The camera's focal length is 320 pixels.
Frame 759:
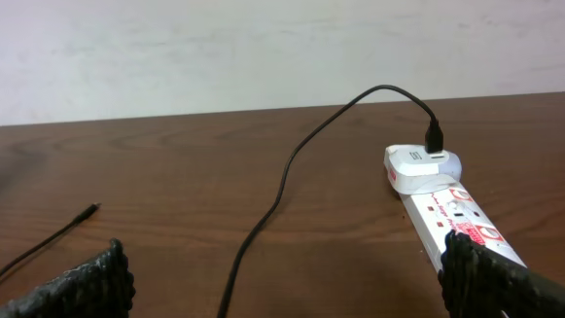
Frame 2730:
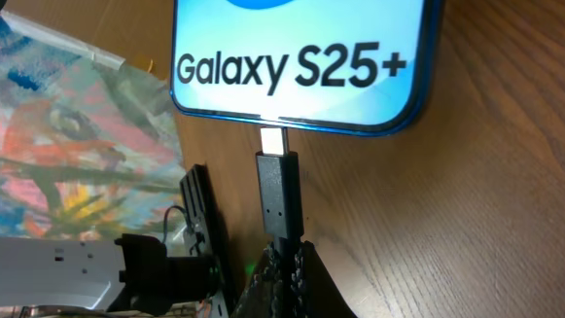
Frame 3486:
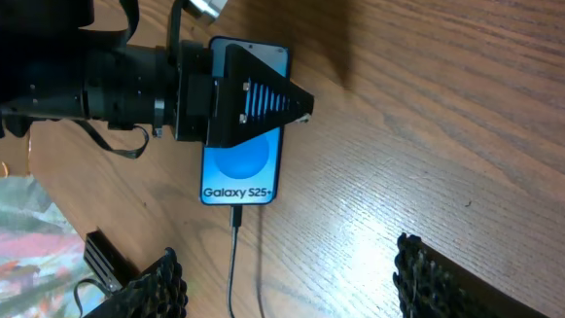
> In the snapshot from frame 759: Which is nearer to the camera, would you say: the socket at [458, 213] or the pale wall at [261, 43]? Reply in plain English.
Comparing how far the socket at [458, 213] and the pale wall at [261, 43] are from the camera, the nearer is the socket.
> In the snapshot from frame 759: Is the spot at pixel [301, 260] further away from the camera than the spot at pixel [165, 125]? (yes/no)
No.
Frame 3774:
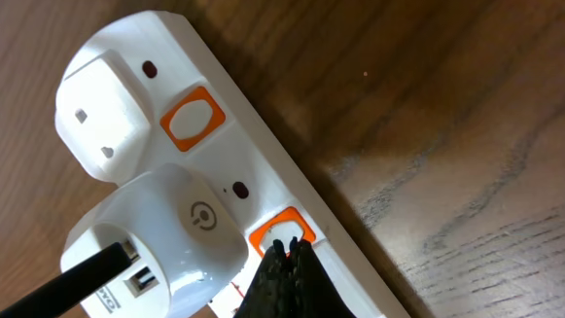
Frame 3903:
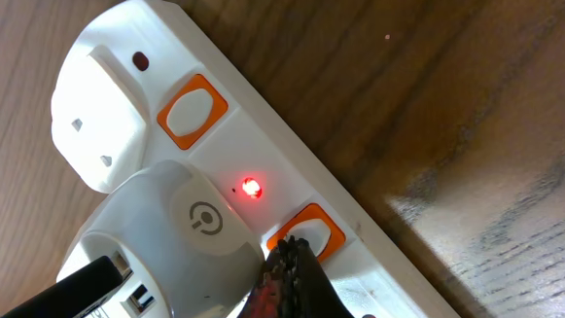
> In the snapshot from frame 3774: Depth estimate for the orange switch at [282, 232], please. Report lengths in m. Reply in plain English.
Measured from the camera, the orange switch at [282, 232] is 0.115 meters away.
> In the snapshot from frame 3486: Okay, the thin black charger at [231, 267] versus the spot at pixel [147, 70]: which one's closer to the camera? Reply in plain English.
Of the thin black charger at [231, 267] and the spot at pixel [147, 70], the camera is closer to the spot at pixel [147, 70].
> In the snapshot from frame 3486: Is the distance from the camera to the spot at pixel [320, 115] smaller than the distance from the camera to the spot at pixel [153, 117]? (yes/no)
No.
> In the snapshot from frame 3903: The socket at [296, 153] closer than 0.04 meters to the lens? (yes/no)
No.
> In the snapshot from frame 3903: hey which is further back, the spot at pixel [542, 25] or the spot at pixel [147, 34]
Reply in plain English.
Measured from the camera, the farther of the spot at pixel [542, 25] and the spot at pixel [147, 34] is the spot at pixel [147, 34].
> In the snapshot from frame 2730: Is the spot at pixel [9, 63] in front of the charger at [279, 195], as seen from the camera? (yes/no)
No.
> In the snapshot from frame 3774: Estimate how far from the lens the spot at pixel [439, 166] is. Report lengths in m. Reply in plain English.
The spot at pixel [439, 166] has a depth from the camera of 0.109 meters.
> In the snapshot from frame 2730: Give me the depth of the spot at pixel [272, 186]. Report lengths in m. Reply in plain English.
The spot at pixel [272, 186] sits 0.092 meters from the camera.
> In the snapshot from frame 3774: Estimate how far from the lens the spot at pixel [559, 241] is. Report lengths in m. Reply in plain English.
In camera coordinates, the spot at pixel [559, 241] has a depth of 0.102 meters.
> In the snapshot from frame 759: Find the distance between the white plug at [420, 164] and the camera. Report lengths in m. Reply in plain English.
The depth of the white plug at [420, 164] is 0.320 meters.
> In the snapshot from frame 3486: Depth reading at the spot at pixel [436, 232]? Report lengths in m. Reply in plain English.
The range from the camera to the spot at pixel [436, 232] is 0.244 meters.
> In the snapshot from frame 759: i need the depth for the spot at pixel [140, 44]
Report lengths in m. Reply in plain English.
By my estimate, the spot at pixel [140, 44] is 0.552 meters from the camera.
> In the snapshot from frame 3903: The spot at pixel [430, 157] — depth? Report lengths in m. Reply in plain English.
The distance between the lens and the spot at pixel [430, 157] is 0.095 meters.
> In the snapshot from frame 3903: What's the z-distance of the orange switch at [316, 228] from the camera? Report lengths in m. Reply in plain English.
Along the camera's viewing axis, the orange switch at [316, 228] is 0.096 meters out.
